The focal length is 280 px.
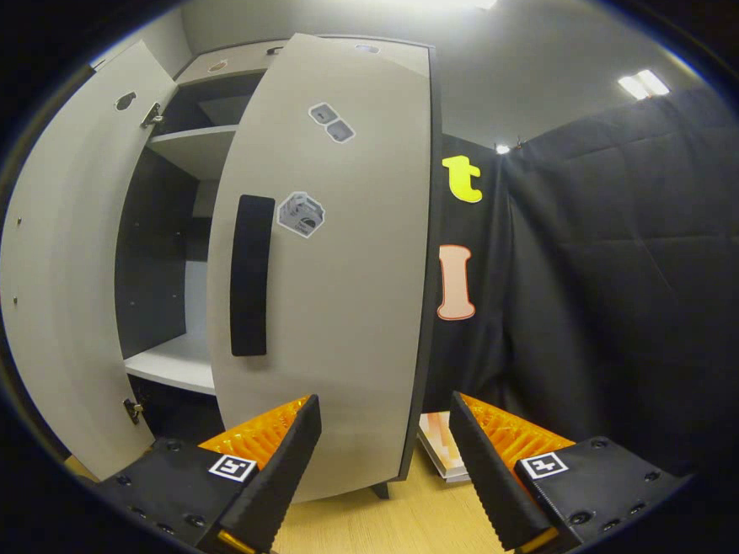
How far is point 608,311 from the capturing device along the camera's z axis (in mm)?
579

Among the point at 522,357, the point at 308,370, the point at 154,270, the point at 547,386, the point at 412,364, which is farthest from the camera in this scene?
the point at 522,357

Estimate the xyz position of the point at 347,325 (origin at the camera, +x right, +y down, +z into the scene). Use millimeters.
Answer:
(-26, 64, 309)

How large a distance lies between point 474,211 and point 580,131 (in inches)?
25.25

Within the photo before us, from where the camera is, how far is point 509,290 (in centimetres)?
100.2

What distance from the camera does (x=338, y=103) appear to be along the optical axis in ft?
0.948

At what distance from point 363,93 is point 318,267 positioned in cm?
29.3

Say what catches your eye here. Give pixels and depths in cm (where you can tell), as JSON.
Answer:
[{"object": "cabinet", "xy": [179, 253], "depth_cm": 54.3}, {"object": "dark vertical handle", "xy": [252, 274]}]

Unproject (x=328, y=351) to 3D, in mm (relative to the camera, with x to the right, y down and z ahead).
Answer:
(-49, 98, 299)

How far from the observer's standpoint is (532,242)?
3.053ft

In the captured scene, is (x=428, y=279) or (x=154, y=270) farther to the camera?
(x=154, y=270)

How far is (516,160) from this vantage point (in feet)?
3.356

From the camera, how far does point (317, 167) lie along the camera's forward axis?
0.285 meters

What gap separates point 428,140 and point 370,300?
0.275m

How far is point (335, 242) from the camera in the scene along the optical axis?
299mm

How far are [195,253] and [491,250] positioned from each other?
106.2 centimetres

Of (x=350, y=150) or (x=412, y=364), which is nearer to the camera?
(x=350, y=150)

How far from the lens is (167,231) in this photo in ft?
1.547
